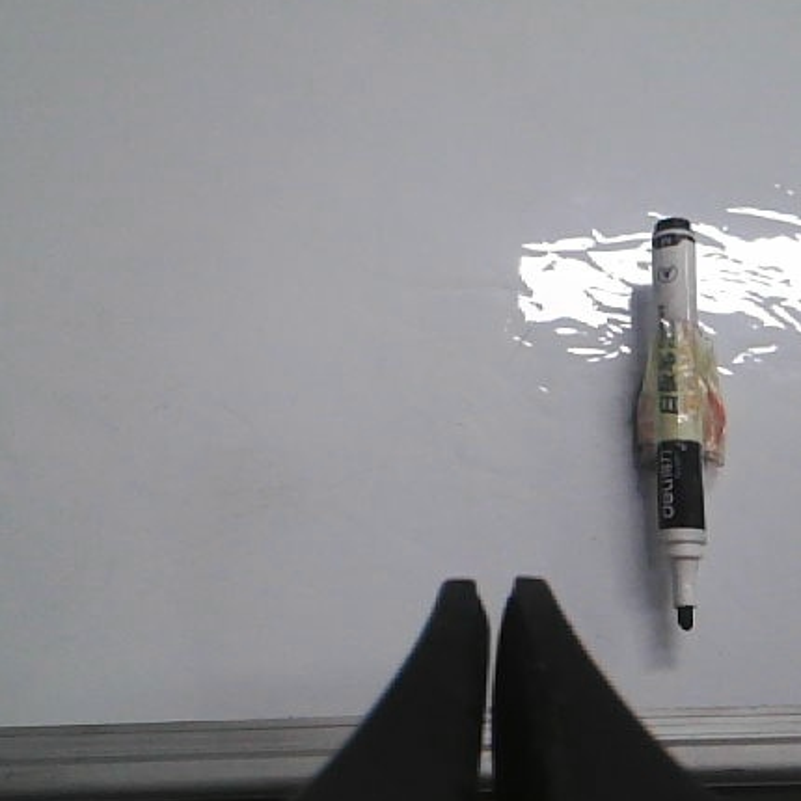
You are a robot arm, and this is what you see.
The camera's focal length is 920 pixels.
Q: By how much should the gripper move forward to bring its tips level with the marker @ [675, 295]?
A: 201 millimeters
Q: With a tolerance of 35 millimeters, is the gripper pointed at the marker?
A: No
